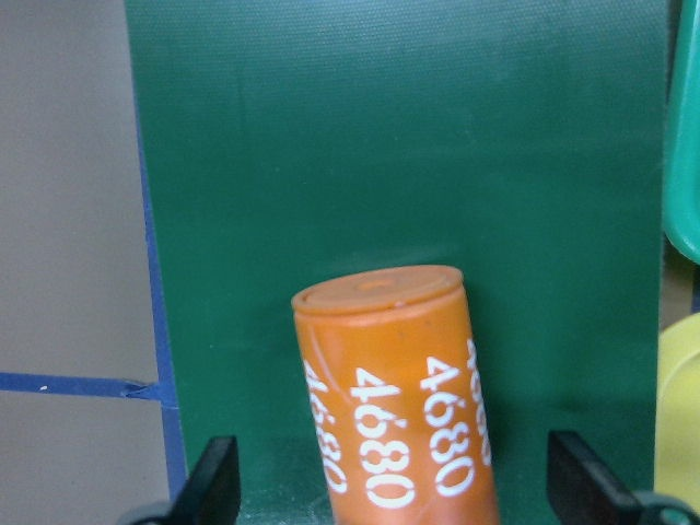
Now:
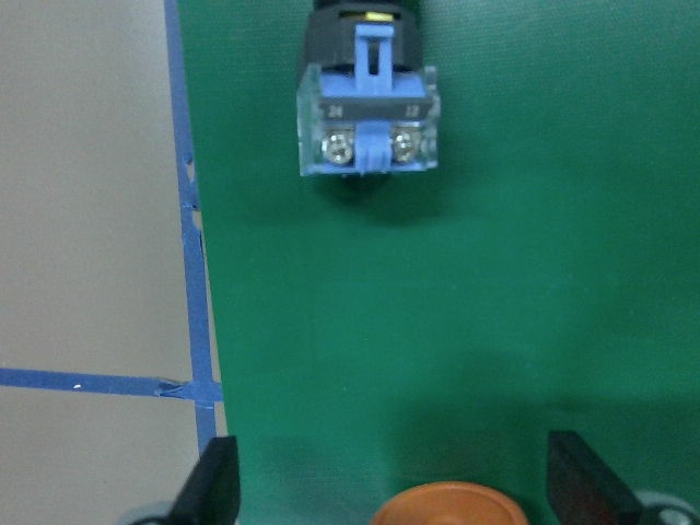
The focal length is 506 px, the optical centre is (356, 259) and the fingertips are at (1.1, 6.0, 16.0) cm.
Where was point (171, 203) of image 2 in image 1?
[134, 206]
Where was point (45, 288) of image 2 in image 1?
[10, 290]
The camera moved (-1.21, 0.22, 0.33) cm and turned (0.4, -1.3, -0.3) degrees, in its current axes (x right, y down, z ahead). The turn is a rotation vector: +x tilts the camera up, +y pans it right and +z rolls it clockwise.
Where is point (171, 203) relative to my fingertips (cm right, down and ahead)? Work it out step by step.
Match in image 1: (134, 206)
Lens distortion: small
Without the rotation = (134, 206) rotated by (-0.4, 1.3, 0.3) degrees = (148, 209)
Disparity in x = 148 - 171 = -23 px
Pixels from centre = 148 - 356 = -208 px
Depth = (focal length × move right - pixels from centre × move ahead) / disparity = (506 × (-1.21) - (-208) × 0.33) / (-23) = (-612.26 - (-68.64)) / (-23) = -543.62 / (-23) = 23.6 cm
Right of the camera = (x - centre x) × depth / focal length = (171 - 356) × 23.6 / 506 = -8.6 cm
Down from the camera = (y - centre y) × depth / focal length = (203 - 259) × 23.6 / 506 = -2.6 cm
Offset = (right, down, depth) - fingertips = (-8.6, -2.6, 23.6) - (1.1, 6.0, 16.0) = (-9.7, -8.6, 7.6) cm
Between the fingers? no
